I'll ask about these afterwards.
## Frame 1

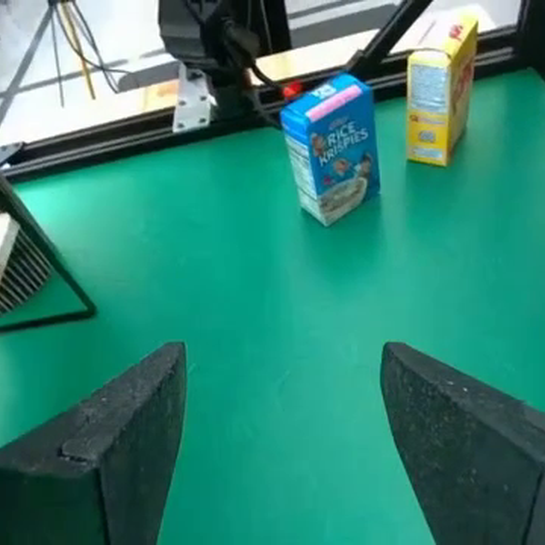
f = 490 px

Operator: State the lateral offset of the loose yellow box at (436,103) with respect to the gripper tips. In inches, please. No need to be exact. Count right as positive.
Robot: +7
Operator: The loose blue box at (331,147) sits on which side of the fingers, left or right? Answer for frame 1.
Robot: right
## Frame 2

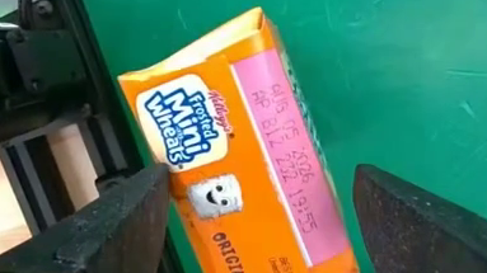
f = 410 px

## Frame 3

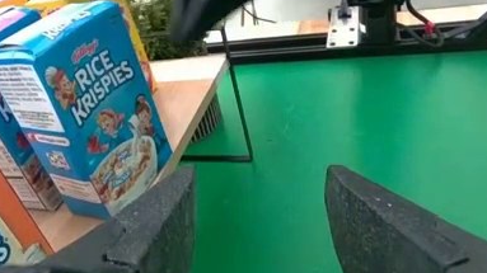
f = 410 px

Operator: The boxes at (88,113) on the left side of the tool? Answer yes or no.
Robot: Yes
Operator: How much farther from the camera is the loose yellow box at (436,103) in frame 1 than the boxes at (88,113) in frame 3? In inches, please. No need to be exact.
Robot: 9
